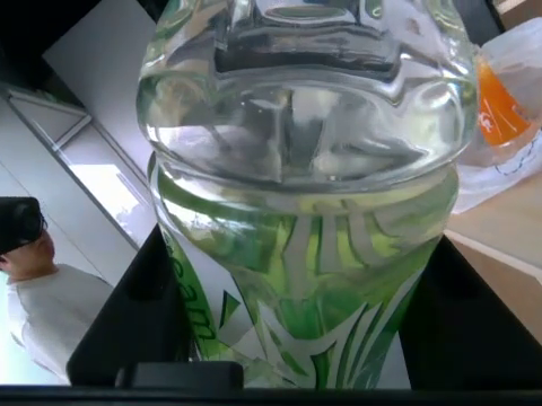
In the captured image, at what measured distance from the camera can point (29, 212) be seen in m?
0.251

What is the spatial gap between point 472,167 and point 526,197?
0.121 metres

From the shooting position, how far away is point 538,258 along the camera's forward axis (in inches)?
14.26

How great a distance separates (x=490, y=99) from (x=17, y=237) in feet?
2.150

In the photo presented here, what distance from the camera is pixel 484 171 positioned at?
1.729 feet

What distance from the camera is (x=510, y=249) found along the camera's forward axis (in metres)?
0.400

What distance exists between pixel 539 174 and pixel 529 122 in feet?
0.557

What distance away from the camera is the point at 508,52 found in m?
0.610

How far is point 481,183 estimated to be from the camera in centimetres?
52.4

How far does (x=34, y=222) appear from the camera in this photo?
0.253 metres

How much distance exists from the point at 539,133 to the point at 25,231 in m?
0.567

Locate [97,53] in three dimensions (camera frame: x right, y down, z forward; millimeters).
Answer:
(-1762, -1519, 3689)

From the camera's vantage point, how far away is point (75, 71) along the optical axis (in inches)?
146.63

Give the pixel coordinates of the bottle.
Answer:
(298, 226)

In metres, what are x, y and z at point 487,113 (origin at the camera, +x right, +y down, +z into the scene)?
(0.351, -0.146, 0.605)
